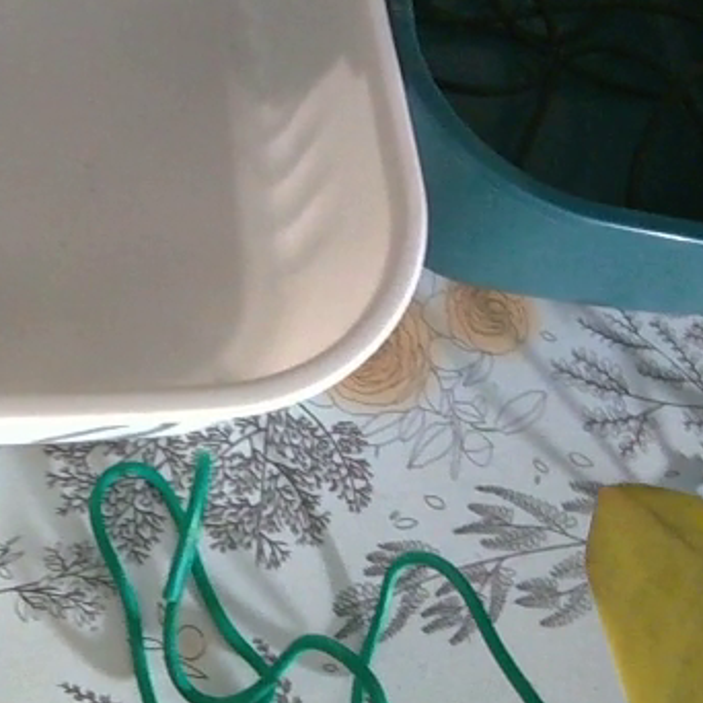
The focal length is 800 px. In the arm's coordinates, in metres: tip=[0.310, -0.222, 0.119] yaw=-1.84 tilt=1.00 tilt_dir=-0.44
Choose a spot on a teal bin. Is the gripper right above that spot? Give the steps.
Teal bin: at (627, 163)
Where the gripper would land: (142, 617)
Error right in the image ≈ 0.158 m
Error up in the image ≈ 0.144 m
Image right, in the arm's axes = (cos(yaw), sin(yaw)) = (cos(-1.84), sin(-1.84)) = (-0.266, -0.964)
Image up, in the arm's axes = (-sin(yaw), cos(yaw)) = (0.964, -0.266)
Move = error right · image right + error up · image up = 0.158 · (-0.266, -0.964) + 0.144 · (0.964, -0.266) = (0.097, -0.191) m
New position = tip + move = (0.310, -0.222) + (0.097, -0.191) = (0.407, -0.413) m
Distance to move = √(0.097² + (-0.191)²) = 0.214 m
Lined up (within 0.02 m)? 0.214 ≥ 0.02, so no
